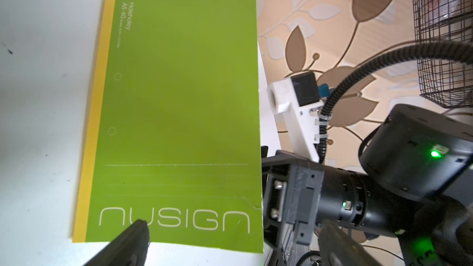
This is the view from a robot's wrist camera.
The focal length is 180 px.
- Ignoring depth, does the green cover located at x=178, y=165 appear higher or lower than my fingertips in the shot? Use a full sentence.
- The green cover located at x=178, y=165 is higher in the shot.
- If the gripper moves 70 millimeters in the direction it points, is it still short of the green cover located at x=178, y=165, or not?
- no
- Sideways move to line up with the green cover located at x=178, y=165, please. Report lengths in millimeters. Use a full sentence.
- Laterally, the green cover located at x=178, y=165 lies away from the gripper tips by 44 millimeters to the left.
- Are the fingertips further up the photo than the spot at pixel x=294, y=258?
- Yes.
